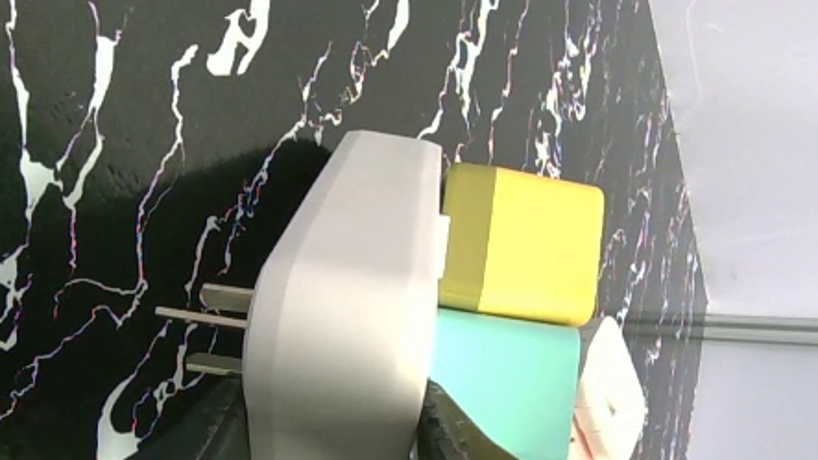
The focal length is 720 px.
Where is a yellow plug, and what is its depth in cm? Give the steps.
Pixel: (519, 246)
Endpoints: (510, 316), (529, 173)
Size in pixels = sqrt((529 - 510)**2 + (316 - 173)**2) = 144 px
Physical size ~ 4.0 cm
Distance from the camera = focal length * physical size / size in pixels = 720 * 4.0 / 144 = 20.0 cm
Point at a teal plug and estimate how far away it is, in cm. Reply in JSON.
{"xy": [501, 390], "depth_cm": 18.6}
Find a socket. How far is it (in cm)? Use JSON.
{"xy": [342, 270], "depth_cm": 12.2}
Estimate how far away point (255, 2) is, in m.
0.202
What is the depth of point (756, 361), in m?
0.926
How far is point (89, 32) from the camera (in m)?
0.158
